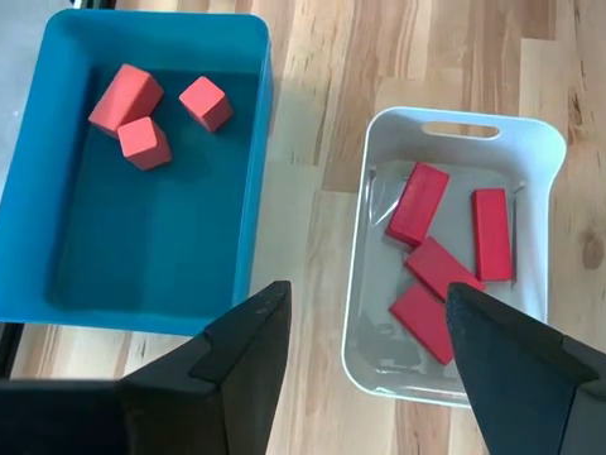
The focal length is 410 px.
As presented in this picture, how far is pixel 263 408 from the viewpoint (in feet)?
0.268

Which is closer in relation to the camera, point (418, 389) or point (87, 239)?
point (418, 389)

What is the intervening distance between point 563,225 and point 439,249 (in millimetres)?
114

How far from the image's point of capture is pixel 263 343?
0.262ft

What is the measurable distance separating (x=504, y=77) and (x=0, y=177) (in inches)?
60.38

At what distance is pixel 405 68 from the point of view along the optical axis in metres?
0.378

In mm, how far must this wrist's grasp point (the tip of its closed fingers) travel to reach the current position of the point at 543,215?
234

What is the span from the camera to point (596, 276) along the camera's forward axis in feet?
1.035

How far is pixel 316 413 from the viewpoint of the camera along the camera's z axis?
31.9 centimetres

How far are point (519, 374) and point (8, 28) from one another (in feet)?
6.373

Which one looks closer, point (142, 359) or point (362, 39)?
point (142, 359)

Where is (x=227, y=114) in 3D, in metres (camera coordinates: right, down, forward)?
(-0.067, -0.103, 0.379)

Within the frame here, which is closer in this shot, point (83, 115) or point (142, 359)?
point (142, 359)

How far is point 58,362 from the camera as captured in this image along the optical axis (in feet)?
1.160

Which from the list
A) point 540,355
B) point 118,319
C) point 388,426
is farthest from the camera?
point 118,319

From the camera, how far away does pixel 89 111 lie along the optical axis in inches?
15.67

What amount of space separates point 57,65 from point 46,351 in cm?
24.1

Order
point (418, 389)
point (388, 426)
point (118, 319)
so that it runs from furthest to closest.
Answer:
point (118, 319)
point (388, 426)
point (418, 389)

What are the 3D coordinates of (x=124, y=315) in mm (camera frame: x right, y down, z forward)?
(-148, 73, 352)

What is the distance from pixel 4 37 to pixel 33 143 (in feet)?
5.093

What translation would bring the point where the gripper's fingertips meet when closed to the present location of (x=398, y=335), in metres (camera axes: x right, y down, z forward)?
(0.057, 0.067, 0.215)

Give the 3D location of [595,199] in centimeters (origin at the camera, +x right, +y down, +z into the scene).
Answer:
(25.2, -2.5, 33.0)

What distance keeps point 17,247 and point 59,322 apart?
0.231ft

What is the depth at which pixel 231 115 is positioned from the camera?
0.386 m

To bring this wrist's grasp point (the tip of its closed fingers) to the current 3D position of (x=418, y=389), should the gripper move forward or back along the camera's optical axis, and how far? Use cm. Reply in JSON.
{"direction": "forward", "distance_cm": 15.8}

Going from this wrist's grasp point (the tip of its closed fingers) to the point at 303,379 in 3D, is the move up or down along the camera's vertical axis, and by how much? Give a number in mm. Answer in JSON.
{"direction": "down", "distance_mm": 102}

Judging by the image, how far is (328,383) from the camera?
323 millimetres
